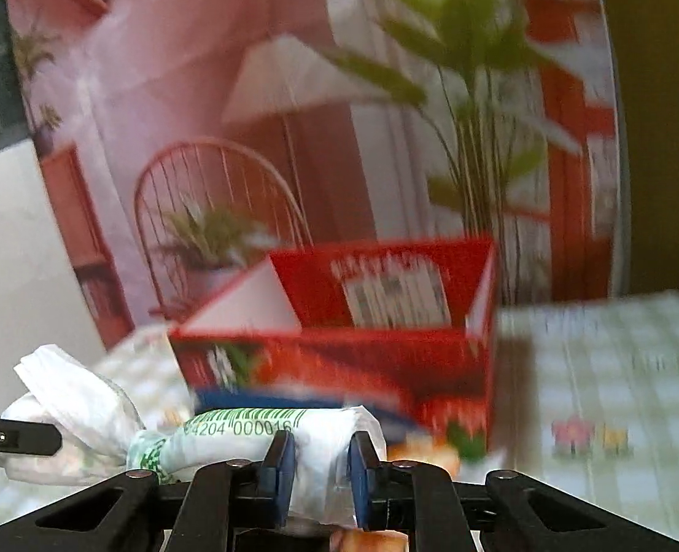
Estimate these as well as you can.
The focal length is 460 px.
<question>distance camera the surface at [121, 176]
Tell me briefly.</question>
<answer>The camera is separated from the surface at [121, 176] by 94.8 cm.</answer>
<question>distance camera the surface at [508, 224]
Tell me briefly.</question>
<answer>The camera is separated from the surface at [508, 224] by 72.0 cm.</answer>
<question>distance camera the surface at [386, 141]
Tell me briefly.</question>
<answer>The camera is separated from the surface at [386, 141] by 72.2 cm.</answer>
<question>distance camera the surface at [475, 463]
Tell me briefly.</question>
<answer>The camera is separated from the surface at [475, 463] by 39.0 cm.</answer>
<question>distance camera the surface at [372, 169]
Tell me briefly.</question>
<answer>The camera is separated from the surface at [372, 169] by 74.8 cm.</answer>
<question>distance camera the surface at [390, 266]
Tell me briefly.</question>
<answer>The camera is separated from the surface at [390, 266] by 61.1 cm.</answer>
